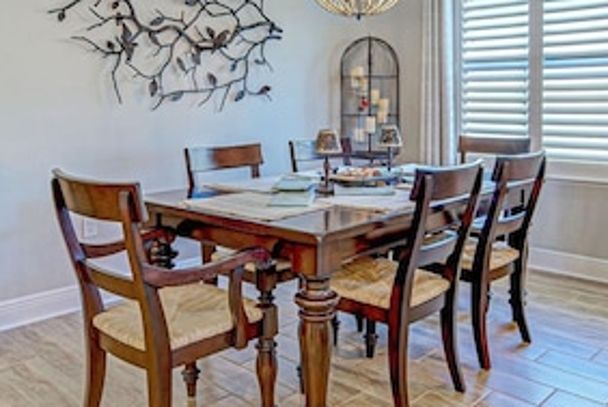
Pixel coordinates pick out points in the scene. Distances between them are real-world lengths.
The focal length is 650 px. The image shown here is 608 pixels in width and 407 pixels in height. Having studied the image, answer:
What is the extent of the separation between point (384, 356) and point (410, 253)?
36.5 inches

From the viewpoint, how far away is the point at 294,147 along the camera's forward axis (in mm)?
3469

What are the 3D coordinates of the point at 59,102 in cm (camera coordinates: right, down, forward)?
(-126, -53, 336)

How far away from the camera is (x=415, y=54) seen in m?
4.75

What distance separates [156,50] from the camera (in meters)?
3.71

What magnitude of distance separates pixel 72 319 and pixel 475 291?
206 cm

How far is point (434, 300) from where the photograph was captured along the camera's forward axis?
238cm

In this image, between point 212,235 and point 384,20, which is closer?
point 212,235

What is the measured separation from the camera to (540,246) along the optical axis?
428cm

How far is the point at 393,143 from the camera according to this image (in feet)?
9.36

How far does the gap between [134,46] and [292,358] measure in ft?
6.35

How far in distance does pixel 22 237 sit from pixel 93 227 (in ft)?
1.16

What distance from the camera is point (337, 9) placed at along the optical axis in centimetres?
283

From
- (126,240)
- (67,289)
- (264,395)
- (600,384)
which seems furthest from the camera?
(67,289)

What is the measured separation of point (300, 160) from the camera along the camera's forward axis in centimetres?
361

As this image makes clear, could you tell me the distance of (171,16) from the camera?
376 centimetres

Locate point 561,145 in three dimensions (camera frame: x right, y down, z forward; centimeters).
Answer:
(164, -38, 406)

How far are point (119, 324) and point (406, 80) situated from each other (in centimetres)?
338

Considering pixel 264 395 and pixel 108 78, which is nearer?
pixel 264 395

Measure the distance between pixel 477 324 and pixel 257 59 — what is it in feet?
7.85

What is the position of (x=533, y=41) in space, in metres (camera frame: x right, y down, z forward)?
(1.48, -1.05, 4.07)

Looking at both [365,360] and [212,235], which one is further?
[365,360]

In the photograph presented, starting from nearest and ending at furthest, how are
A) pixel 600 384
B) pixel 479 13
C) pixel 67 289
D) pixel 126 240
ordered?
pixel 126 240
pixel 600 384
pixel 67 289
pixel 479 13
